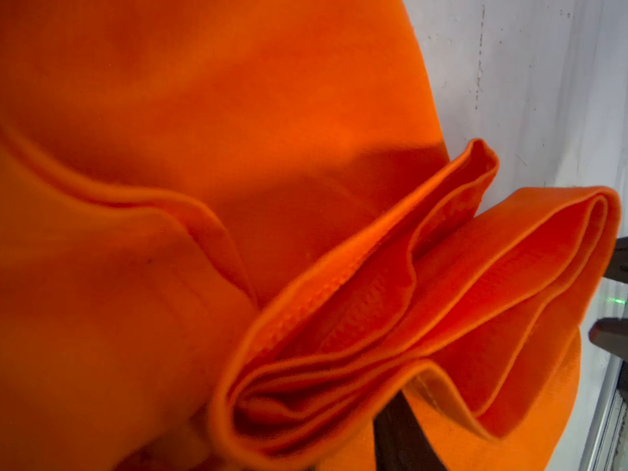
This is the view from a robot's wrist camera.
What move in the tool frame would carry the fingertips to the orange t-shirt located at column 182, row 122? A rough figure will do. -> Go 4 cm to the left, 8 cm up and 1 cm forward.
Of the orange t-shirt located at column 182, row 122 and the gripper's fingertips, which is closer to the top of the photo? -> The orange t-shirt located at column 182, row 122 is nearer the top of the photo than the gripper's fingertips.
